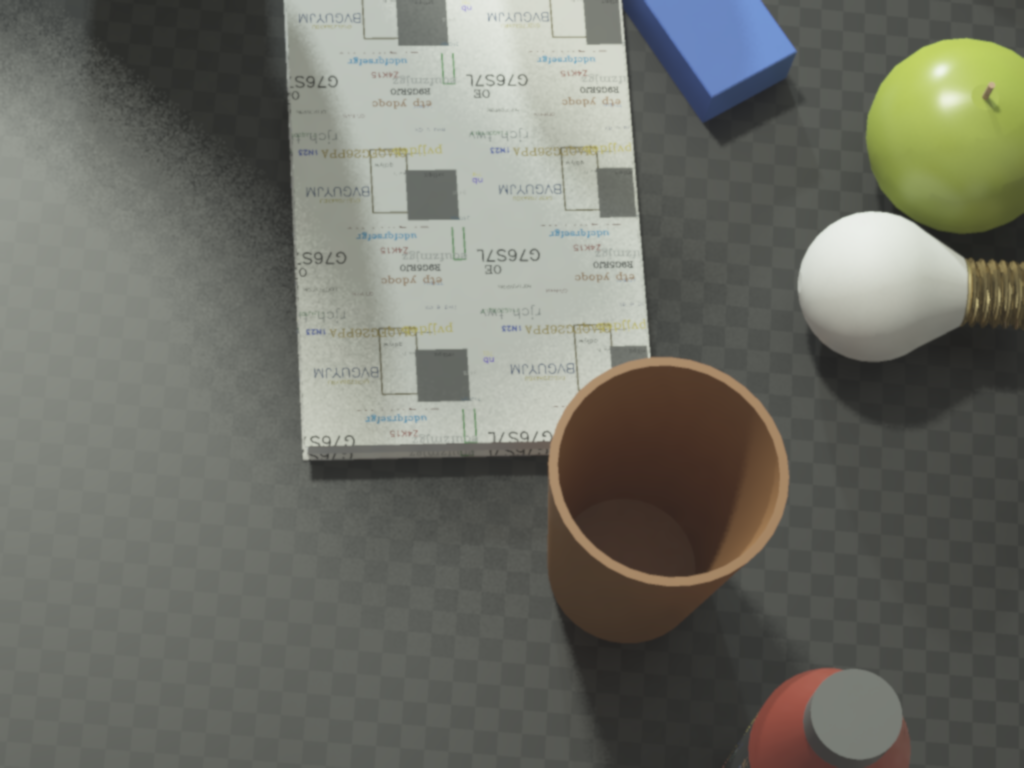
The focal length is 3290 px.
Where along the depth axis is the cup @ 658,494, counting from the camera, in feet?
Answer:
3.9ft
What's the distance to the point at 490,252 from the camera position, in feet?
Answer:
4.0ft
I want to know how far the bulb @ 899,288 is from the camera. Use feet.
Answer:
3.9ft
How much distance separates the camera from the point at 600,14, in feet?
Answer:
4.2ft
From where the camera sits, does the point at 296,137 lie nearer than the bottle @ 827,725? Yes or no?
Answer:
No
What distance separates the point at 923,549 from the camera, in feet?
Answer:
4.0ft
